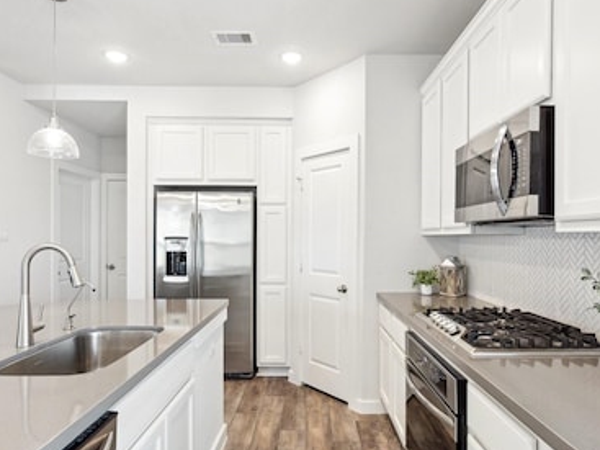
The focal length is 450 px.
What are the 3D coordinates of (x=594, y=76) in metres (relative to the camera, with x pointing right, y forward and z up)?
(0.85, 1.29, 0.42)

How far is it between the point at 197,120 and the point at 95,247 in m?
2.50

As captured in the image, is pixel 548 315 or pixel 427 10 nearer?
pixel 548 315

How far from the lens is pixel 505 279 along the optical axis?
103 inches

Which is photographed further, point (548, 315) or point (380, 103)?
point (380, 103)

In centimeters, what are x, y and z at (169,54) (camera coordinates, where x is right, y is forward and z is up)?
(-101, 359, 132)

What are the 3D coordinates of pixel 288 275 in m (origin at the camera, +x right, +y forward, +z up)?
(-0.10, 4.20, -0.49)

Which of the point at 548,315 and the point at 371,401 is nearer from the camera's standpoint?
the point at 548,315

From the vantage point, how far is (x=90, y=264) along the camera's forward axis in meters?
5.63

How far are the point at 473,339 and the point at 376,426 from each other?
5.66ft

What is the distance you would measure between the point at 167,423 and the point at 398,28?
108 inches

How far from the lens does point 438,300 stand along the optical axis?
2.93 meters

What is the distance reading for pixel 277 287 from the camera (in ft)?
13.9

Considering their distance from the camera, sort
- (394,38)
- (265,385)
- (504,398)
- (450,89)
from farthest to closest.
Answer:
1. (265,385)
2. (394,38)
3. (450,89)
4. (504,398)

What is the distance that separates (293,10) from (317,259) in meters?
1.90

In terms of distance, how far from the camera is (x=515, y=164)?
168 centimetres

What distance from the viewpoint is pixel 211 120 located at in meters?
4.31

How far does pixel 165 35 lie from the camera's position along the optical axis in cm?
325

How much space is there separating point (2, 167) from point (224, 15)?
2.51 meters

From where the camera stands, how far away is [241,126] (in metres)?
4.29

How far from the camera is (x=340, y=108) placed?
371 cm

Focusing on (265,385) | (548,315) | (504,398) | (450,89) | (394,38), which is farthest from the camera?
(265,385)

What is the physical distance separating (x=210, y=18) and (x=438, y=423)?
272 cm
